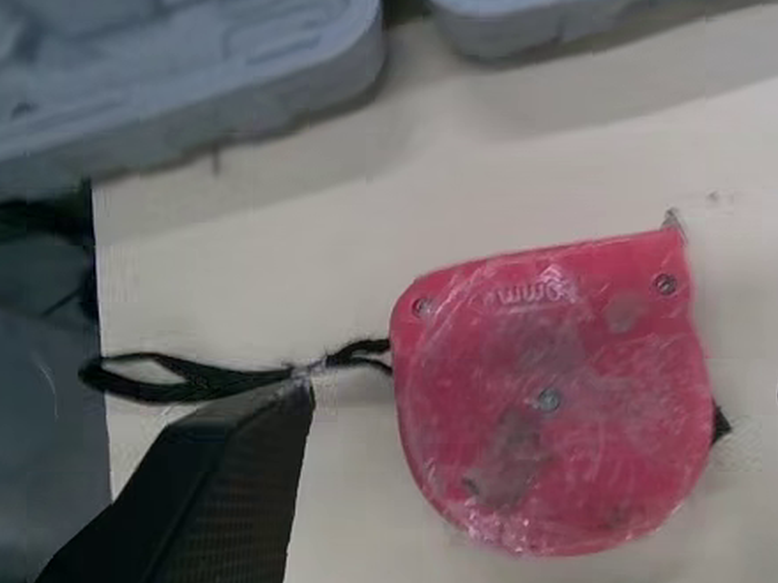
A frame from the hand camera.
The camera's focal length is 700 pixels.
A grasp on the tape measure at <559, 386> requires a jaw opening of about 0.054 m.
